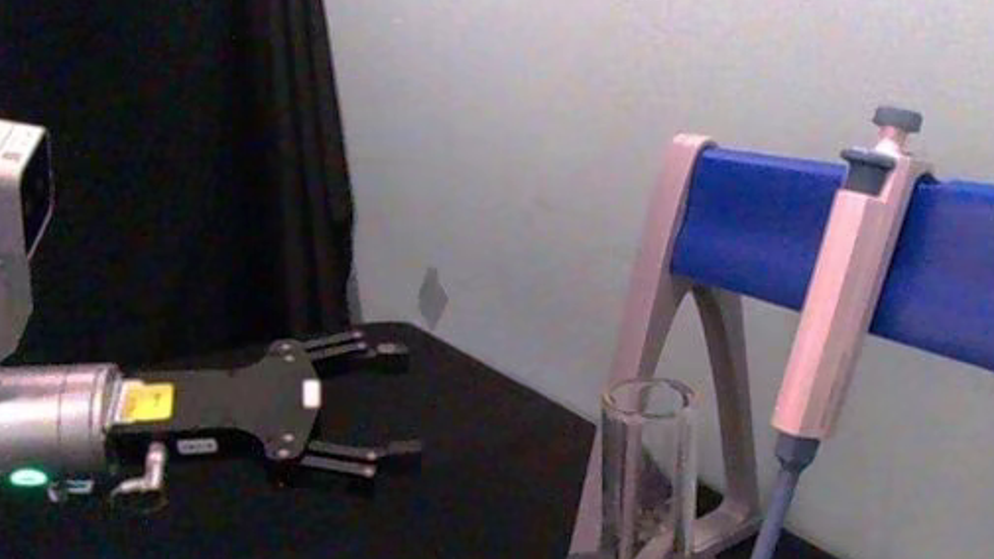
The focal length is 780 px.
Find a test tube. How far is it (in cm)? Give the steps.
Position in the image: (664, 502)
Edge pixels: (601, 555), (687, 556)
Apparent span = √((687 - 601)² + (556 - 555)²) = 86 px
Physical span ≈ 1.5 cm
Depth = focal length × physical span / apparent span = 780 × 1.5 / 86 = 13.6 cm
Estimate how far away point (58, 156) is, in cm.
83.2
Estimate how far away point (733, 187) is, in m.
0.386
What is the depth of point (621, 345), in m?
0.427
